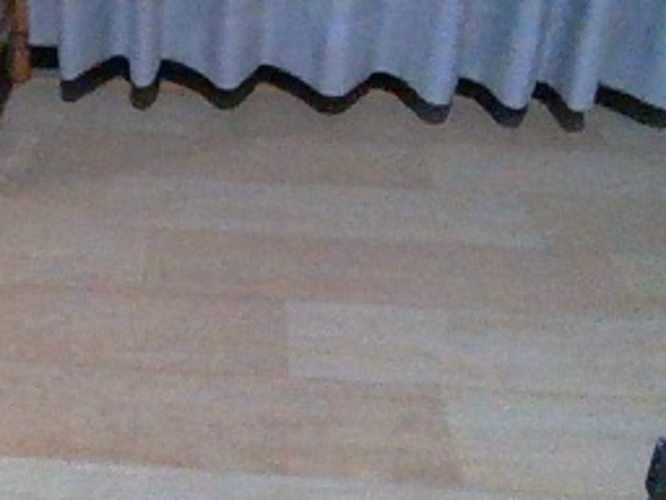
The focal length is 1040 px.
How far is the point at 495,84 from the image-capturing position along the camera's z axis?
144.7 cm

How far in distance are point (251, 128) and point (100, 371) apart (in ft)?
1.769

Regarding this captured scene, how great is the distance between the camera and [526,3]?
1368 millimetres

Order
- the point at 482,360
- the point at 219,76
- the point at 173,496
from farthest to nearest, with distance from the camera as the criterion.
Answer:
1. the point at 219,76
2. the point at 482,360
3. the point at 173,496

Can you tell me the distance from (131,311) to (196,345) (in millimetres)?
83

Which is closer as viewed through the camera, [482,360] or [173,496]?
[173,496]

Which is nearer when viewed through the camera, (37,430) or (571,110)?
(37,430)

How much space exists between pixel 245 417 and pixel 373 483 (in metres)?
0.127

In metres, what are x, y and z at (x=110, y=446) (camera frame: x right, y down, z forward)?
(-0.190, 0.169, 0.873)

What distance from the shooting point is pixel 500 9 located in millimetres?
1389

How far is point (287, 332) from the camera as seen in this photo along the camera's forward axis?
1041 mm

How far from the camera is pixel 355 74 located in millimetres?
1428

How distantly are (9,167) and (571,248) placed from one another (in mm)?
673

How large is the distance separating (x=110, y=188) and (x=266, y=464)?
0.485m

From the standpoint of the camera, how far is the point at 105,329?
39.64 inches

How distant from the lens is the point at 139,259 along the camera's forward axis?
1119 millimetres

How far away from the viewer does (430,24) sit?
4.601 ft

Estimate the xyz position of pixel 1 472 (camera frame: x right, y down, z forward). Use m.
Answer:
(-0.274, 0.186, 0.829)

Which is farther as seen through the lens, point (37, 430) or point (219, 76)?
point (219, 76)

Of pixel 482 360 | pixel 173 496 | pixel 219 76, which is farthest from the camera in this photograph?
pixel 219 76

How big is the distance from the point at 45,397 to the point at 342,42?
0.677 meters

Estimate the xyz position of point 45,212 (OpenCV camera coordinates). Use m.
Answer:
(-0.334, -0.044, 1.175)

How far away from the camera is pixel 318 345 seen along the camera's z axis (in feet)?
3.383
